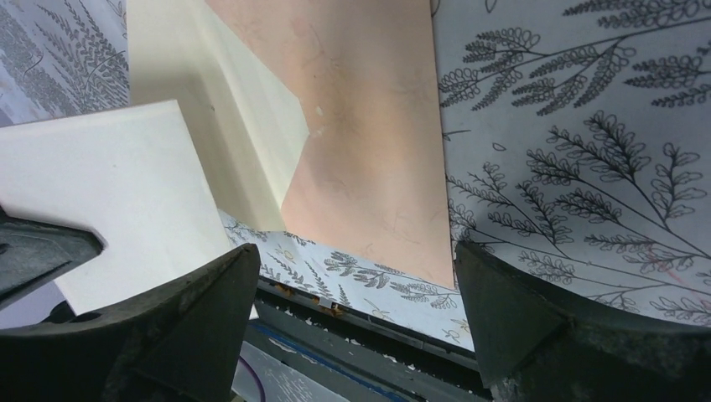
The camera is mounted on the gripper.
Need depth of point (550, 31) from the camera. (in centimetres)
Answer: roughly 8.8 cm
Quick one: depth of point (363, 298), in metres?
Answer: roughly 0.226 m
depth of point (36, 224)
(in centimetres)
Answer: roughly 16.9 cm
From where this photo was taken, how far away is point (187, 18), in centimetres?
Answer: roughly 16.3 cm
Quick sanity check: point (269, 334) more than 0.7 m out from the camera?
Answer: no
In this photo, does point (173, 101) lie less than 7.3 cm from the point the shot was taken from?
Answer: no
